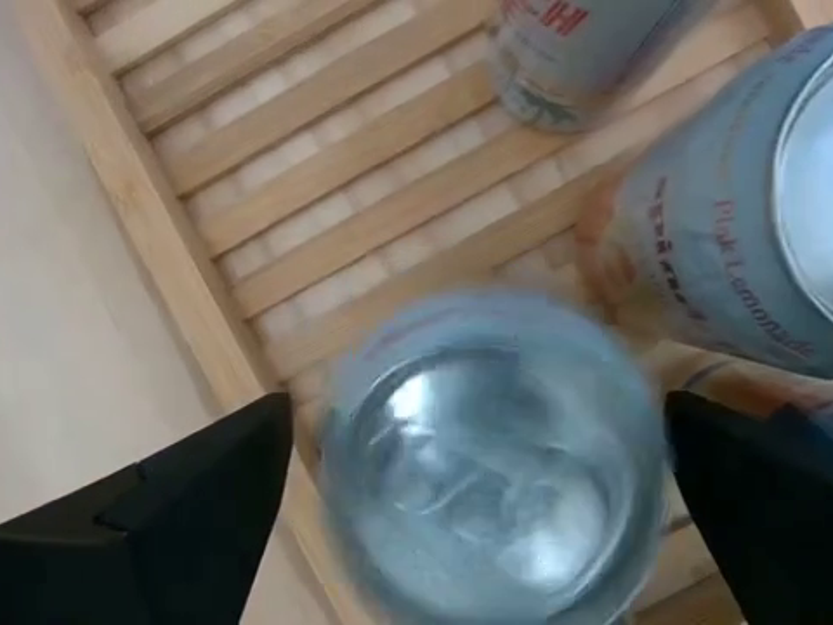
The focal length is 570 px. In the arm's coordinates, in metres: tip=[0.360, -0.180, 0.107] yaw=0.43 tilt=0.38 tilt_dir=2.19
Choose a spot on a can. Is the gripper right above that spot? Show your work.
Can: at (785, 236)
Spot straight below the gripper: (480, 370)
Error right in the picture ≈ 0.046 m
Error up in the picture ≈ 0.031 m
Picture right, in the arm's axes = (cos(yaw), sin(yaw)) = (cos(0.43), sin(0.43)) = (0.909, 0.417)
Picture up, in the arm's axes = (-sin(yaw), cos(yaw)) = (-0.417, 0.909)
Move = error right · picture right + error up · picture up = 0.046 · (0.909, 0.417) + 0.031 · (-0.417, 0.909) = (0.029, 0.047) m
Target = tip + move = (0.360, -0.180) + (0.029, 0.047) = (0.389, -0.133) m
Length of the move = √(0.029² + 0.047²) = 0.055 m
Lined up (within 0.02 m)? 0.055 ≥ 0.02, so no
